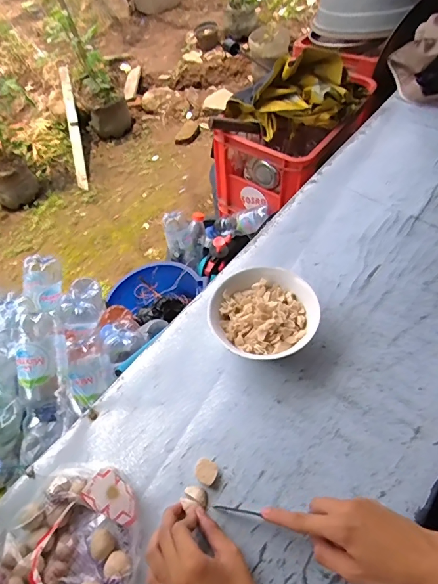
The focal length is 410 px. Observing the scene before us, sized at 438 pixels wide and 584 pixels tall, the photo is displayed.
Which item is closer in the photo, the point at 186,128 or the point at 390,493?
the point at 390,493

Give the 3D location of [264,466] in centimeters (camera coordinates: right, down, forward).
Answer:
(5.7, 21.6, 50.3)

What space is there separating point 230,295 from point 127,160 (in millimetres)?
2111

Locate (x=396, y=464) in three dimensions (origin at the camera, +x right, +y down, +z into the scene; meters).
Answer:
(0.216, 0.209, 0.494)

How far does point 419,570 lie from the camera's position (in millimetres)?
362

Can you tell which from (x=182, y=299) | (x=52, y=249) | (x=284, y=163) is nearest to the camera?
(x=284, y=163)

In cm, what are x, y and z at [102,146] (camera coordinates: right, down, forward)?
(-71.7, -89.4, 250.2)

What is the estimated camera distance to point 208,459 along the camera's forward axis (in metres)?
0.503

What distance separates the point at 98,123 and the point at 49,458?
2378 mm

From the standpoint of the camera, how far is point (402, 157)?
2.694ft

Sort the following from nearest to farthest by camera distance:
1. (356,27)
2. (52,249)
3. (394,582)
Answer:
1. (394,582)
2. (356,27)
3. (52,249)

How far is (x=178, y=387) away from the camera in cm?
57.1

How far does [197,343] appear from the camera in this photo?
0.612 m

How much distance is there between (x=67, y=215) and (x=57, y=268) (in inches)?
61.59

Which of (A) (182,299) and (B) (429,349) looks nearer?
(B) (429,349)

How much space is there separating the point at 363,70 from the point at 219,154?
496 mm

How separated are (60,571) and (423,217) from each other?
753 mm

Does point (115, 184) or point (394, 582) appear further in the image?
point (115, 184)

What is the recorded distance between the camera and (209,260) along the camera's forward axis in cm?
110.0

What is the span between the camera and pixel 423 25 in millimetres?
925

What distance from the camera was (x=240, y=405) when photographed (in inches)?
21.69

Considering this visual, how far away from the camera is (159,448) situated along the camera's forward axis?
0.527 meters

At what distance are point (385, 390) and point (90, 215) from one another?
1.937m
